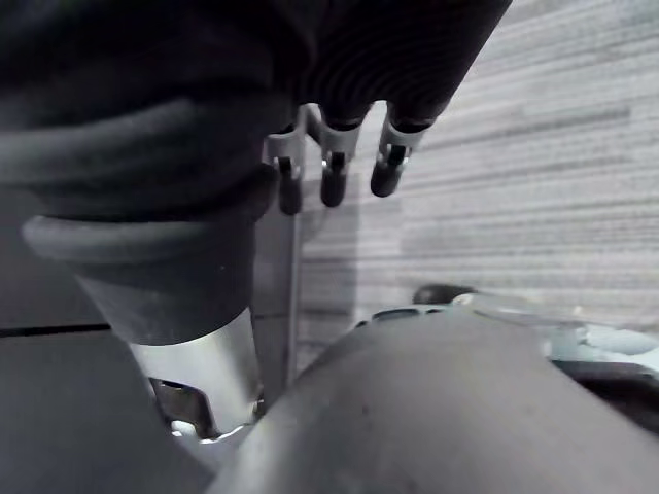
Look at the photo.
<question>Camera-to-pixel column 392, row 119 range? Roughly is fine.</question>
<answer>about 131 millimetres</answer>
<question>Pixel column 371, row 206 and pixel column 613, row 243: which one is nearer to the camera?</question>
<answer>pixel column 613, row 243</answer>
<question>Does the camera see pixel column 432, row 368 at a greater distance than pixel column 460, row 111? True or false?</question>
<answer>false</answer>
